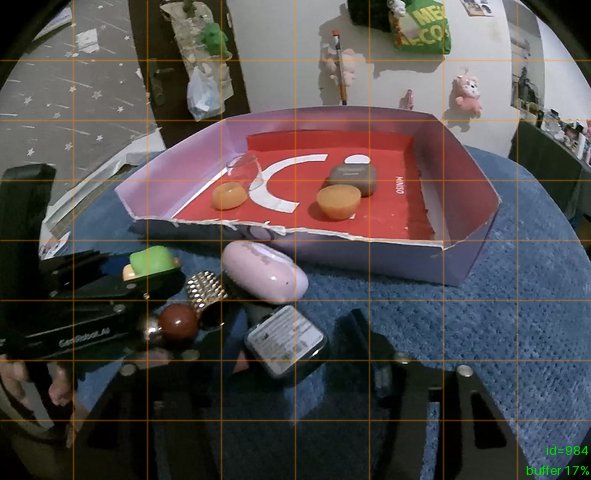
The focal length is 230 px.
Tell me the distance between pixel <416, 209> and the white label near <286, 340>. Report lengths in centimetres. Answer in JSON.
{"answer_cm": 16.0}
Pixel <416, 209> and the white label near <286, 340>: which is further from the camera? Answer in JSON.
{"answer": "pixel <416, 209>"}
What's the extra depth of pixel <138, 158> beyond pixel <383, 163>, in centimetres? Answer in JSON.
{"answer_cm": 41.0}
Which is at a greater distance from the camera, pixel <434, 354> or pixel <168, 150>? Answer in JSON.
{"answer": "pixel <168, 150>"}
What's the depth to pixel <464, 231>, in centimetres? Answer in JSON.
{"answer_cm": 12.4}
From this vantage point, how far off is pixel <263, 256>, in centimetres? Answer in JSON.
{"answer_cm": 11.8}
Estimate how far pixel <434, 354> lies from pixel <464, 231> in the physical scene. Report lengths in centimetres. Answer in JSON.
{"answer_cm": 8.5}
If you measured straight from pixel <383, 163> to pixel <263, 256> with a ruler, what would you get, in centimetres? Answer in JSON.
{"answer_cm": 21.3}
